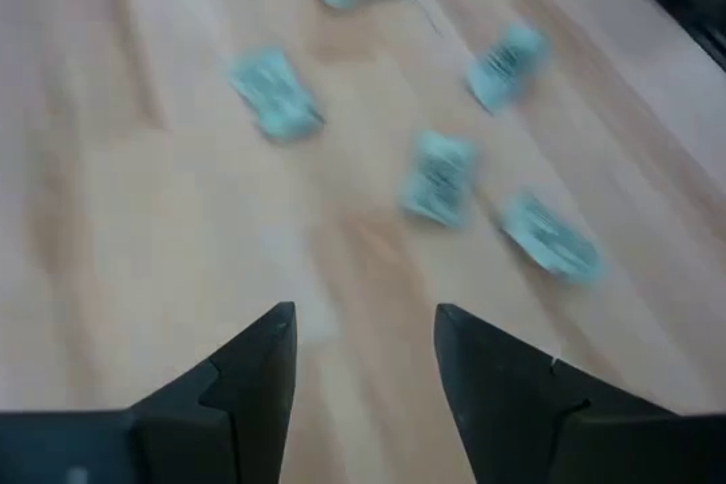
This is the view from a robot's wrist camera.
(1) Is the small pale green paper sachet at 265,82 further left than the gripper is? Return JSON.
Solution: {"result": true}
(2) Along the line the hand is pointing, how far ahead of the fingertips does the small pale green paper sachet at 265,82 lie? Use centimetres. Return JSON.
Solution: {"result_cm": 14.9}
